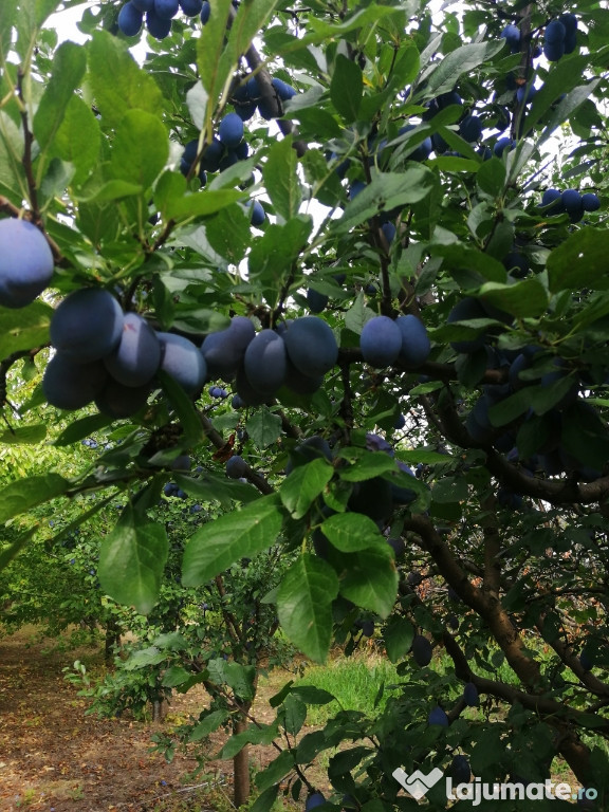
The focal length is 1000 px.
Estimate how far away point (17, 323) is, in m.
0.595
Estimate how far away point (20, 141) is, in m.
0.537
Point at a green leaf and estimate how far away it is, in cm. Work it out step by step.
Location: (58, 92)
Edges: (40, 151), (76, 44)
Span in the image = √((76 - 40)² + (151 - 44)²) = 113 px
True span ≈ 6.0 cm
Distance = focal length · true span / span in the image = 1000 · 6.0 / 113 = 53.1 cm
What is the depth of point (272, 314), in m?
0.641
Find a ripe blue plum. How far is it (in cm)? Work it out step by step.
Location: (87, 325)
Edges: (62, 352), (112, 296)
Span in the image = √((112 - 62)² + (352 - 296)²) = 75 px
True span ≈ 4.1 cm
Distance = focal length · true span / span in the image = 1000 · 4.1 / 75 = 54.7 cm
